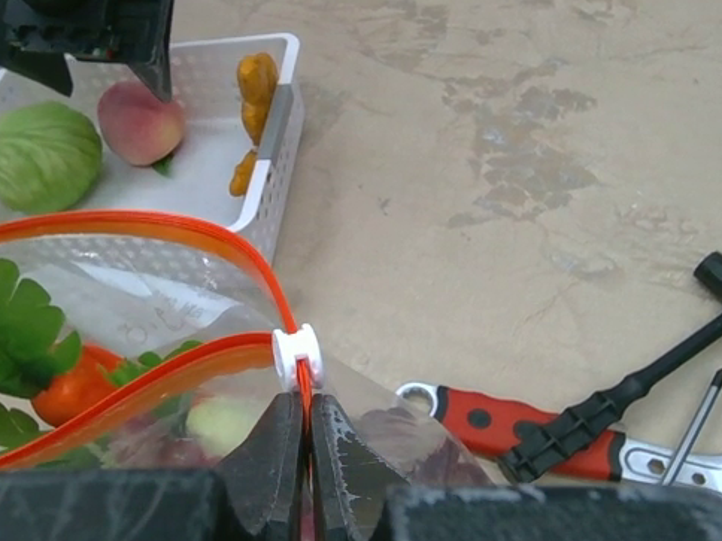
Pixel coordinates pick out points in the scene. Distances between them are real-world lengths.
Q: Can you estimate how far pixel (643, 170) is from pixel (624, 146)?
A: 2.7 cm
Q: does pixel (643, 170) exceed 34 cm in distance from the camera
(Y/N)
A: Y
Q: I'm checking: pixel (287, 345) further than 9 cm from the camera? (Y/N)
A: Y
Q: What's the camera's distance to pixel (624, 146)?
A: 50.9 cm
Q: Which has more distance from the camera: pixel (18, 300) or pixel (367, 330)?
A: pixel (367, 330)
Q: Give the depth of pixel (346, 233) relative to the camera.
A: 50.6 cm
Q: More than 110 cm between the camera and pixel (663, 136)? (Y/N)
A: N
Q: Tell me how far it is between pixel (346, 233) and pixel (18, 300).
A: 30.2 cm
